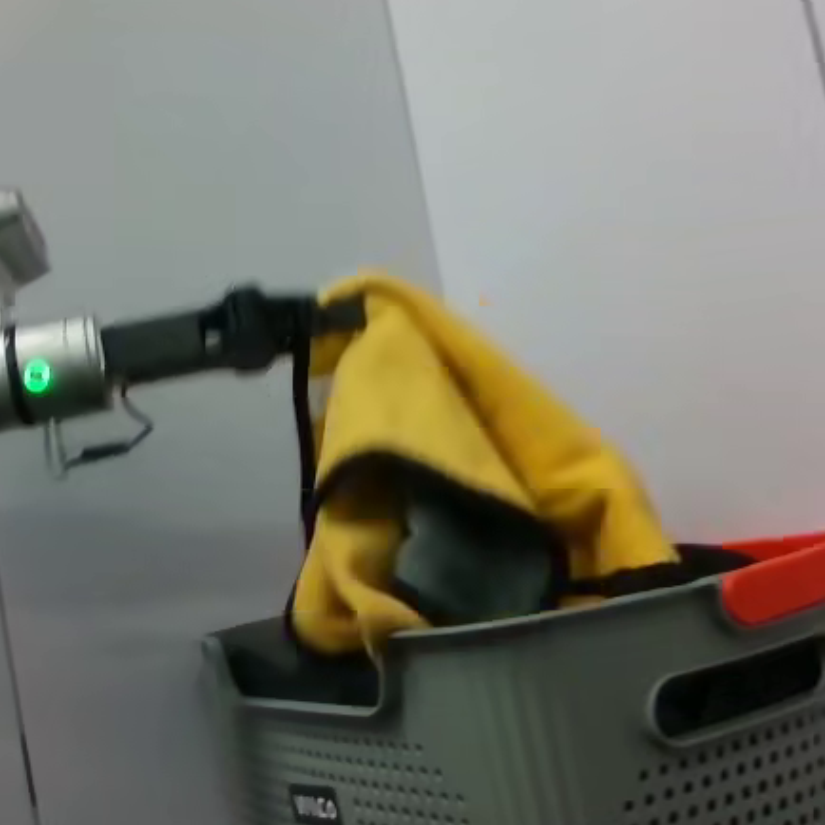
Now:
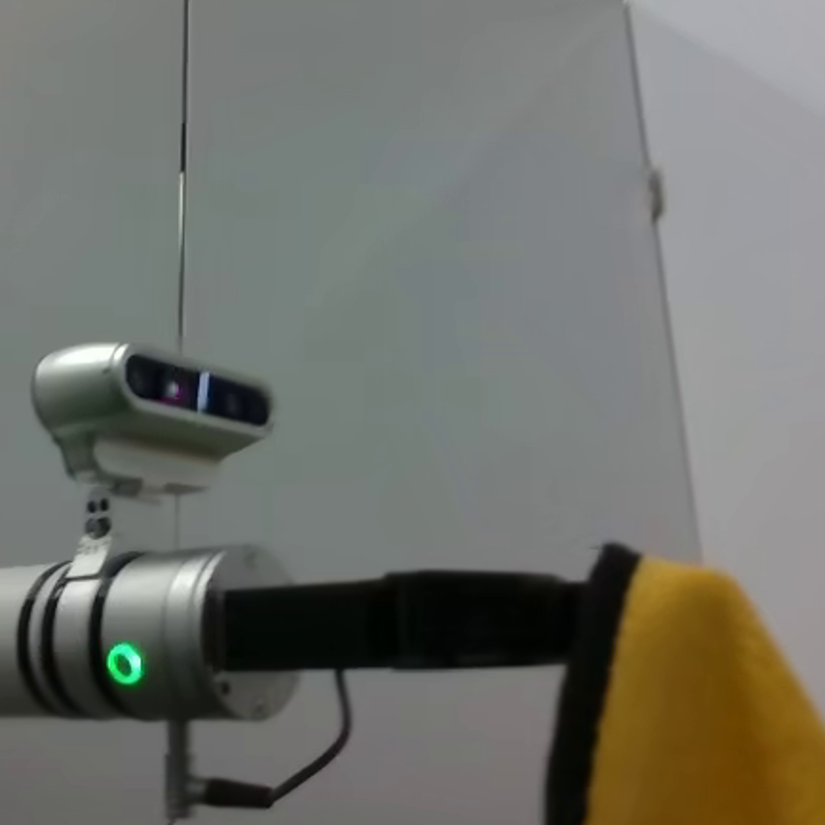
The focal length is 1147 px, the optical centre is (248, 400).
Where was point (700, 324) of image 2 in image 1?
out of view
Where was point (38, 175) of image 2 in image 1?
out of view
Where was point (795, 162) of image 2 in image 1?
out of view
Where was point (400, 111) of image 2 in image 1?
out of view
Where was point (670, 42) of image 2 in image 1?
out of view
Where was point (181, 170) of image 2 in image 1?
out of view
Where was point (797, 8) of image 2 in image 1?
out of view
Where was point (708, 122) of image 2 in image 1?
out of view
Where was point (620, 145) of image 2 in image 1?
out of view
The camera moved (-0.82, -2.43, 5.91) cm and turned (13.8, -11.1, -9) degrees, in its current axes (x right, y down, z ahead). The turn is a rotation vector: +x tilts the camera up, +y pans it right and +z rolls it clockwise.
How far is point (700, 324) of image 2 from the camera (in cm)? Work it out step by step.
Match in image 1: out of view, so can't triangulate
Depth ≈ 88.4 cm
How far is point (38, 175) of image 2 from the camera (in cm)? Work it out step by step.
Match in image 1: out of view, so can't triangulate
Depth ≈ 80.7 cm
